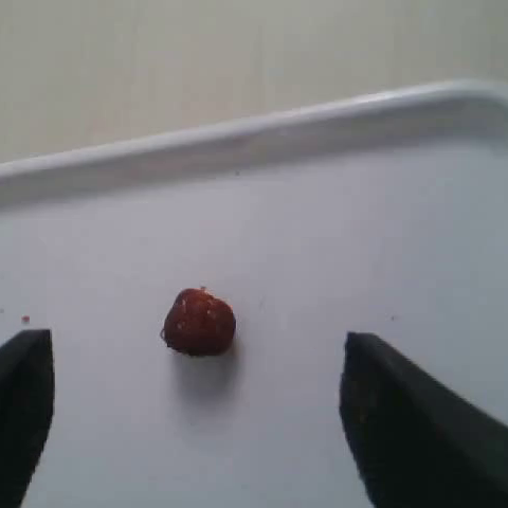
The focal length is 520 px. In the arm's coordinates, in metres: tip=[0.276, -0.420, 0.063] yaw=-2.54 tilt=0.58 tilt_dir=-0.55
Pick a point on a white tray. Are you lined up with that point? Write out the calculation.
White tray: pixel (379, 214)
Where the gripper would land: (257, 348)
Offset right in the image ≈ 0.046 m
Offset up in the image ≈ 0.050 m
Image right, in the arm's axes = (cos(yaw), sin(yaw)) = (cos(-2.54), sin(-2.54)) = (-0.824, -0.566)
Image up, in the arm's axes = (-sin(yaw), cos(yaw)) = (0.566, -0.824)
Move = offset right × image right + offset up × image up = 0.046 × (-0.824, -0.566) + 0.050 × (0.566, -0.824) = (-0.010, -0.067) m
Target = tip + move = (0.276, -0.420) + (-0.010, -0.067) = (0.266, -0.487) m
Length of the move = √((-0.010)² + (-0.067)²) = 0.068 m
Lined up (within 0.02 m)? 0.068 ≥ 0.02, so no
